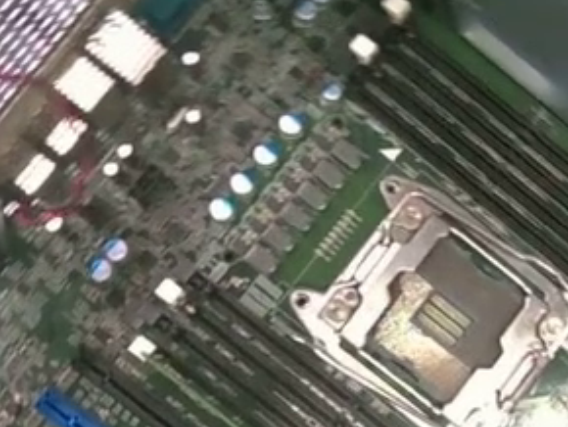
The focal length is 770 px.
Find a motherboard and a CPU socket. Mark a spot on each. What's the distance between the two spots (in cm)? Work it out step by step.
Motherboard: pixel (345, 324), depth ≈ 29.5 cm
CPU socket: pixel (441, 318), depth ≈ 30.4 cm
Offset in the image plane ≈ 3.8 cm
Depth offset = 30.4 − 29.5 = 0.9 cm
Distance = √(offset in the image plane² + depth offset²) = √(3.8² + 0.9²) = 3.9 cm
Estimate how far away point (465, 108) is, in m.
0.302
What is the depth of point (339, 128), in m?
0.301
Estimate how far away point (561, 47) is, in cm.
27.0
